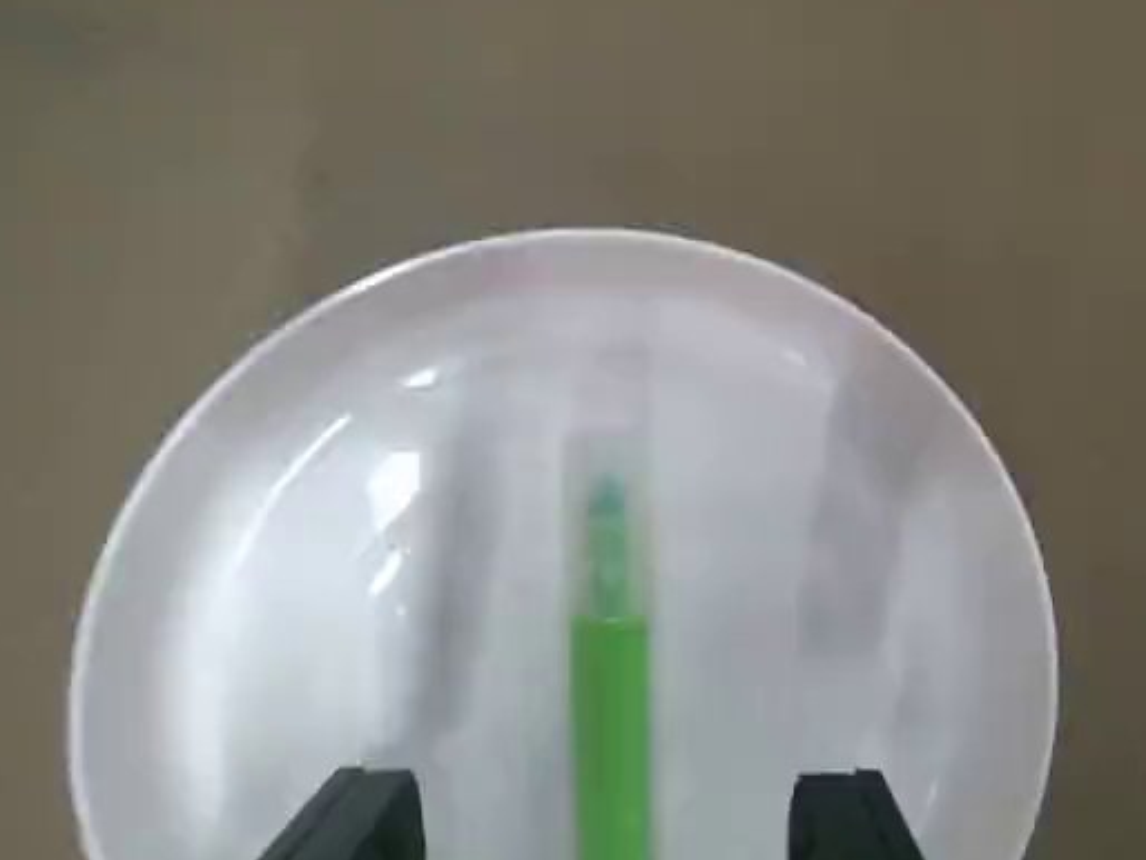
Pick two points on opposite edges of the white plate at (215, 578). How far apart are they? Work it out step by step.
Physical size ≈ 18.1 cm
Edge pixels: (111, 533), (1055, 713)
Size in the image = sqrt((1055 - 111)^2 + (713 - 533)^2) = 961 px
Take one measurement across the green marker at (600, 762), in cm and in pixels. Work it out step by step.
Physical size ≈ 1.5 cm
Edge pixels: (575, 763), (649, 761)
Size in the image = sqrt((649 - 575)^2 + (763 - 761)^2) = 74 px
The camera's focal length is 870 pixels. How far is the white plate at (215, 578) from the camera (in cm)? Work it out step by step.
Distance from the camera = focal length * physical size / size in the image = 870 * 18.1 / 961 = 16.4 cm
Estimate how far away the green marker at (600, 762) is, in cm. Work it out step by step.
Distance from the camera = focal length * physical size / size in the image = 870 * 1.5 / 74 = 17.6 cm
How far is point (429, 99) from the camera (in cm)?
16.1
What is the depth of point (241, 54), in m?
0.155
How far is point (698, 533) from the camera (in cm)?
17.3
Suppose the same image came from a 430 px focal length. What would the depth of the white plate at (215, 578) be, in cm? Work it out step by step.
Distance from the camera = focal length * physical size / size in the image = 430 * 18.1 / 961 = 8.1 cm
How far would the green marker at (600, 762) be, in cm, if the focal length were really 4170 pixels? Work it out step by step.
Distance from the camera = focal length * physical size / size in the image = 4170 * 1.5 / 74 = 84.5 cm
